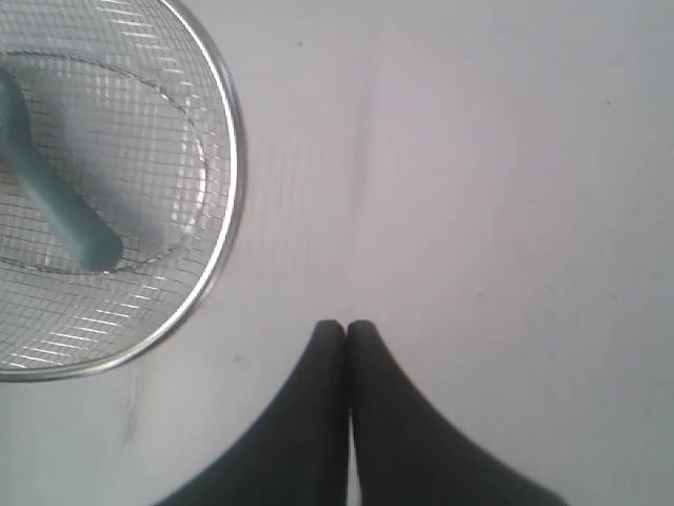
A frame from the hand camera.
Which is nearer in depth, the surface at (500, 112) or the surface at (127, 75)? Use a full sentence.
Answer: When the surface at (500, 112) and the surface at (127, 75) are compared by distance to the camera, the closer is the surface at (500, 112).
Please verify whether the lens is less than 0.2 m from the surface at (459, 383). True or false?
Answer: False.
What's the distance to the surface at (642, 483) from the camera position? A rough figure will do. Use a full sentence.
Answer: The surface at (642, 483) lies at roughly 0.24 m from the camera.
Quick one: depth of the surface at (452, 380)? A rough figure will do. Use a full sentence.
Answer: From the viewpoint of this photo, the surface at (452, 380) is 0.26 m away.
What is the distance between the camera and the surface at (586, 86)? A rough figure will do. Use a full sentence.
Answer: The surface at (586, 86) has a depth from the camera of 0.24 m.
Along the viewing direction, how far away is the surface at (474, 225)? A rough figure will do. Use a full sentence.
Answer: Relative to the camera, the surface at (474, 225) sits at a depth of 0.25 m.
